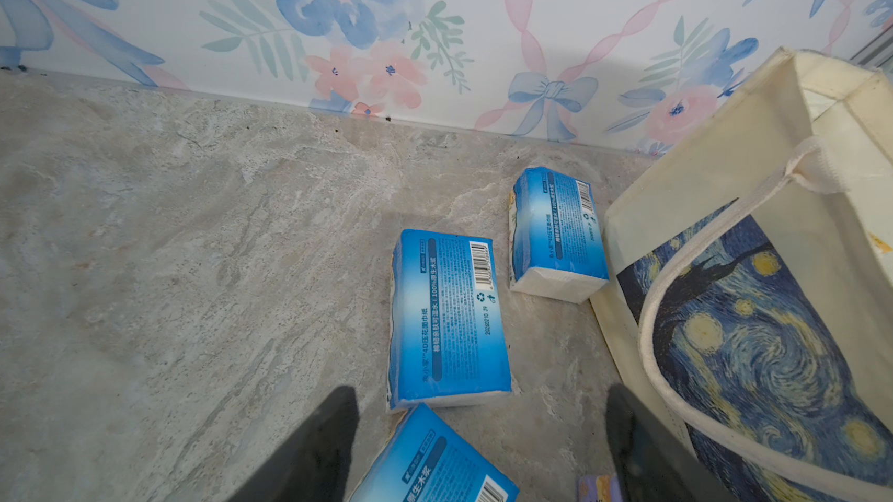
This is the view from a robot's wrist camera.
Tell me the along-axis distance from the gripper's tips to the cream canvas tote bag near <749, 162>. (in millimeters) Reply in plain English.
It's 186 millimetres.
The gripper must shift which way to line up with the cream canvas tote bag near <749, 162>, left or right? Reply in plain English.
The cream canvas tote bag near <749, 162>? right.
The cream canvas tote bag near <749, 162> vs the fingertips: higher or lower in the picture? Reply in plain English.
The cream canvas tote bag near <749, 162> is higher in the picture.
